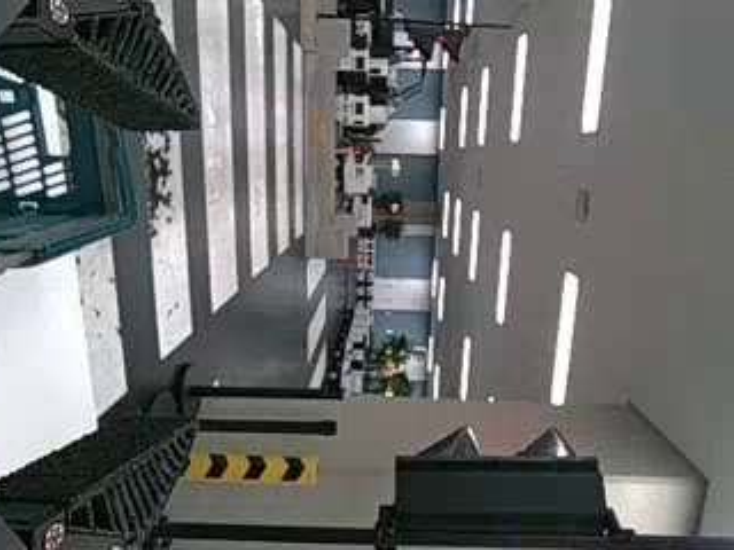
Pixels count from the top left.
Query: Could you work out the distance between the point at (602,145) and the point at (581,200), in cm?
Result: Approximately 50.0 cm.
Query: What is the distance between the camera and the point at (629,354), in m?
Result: Approximately 3.153 m.
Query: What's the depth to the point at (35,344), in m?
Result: Approximately 0.539 m.
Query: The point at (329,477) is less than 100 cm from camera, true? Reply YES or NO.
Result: NO.
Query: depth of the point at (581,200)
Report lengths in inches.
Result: Approximately 157.7 in.
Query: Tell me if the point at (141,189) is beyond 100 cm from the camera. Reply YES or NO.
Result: YES.
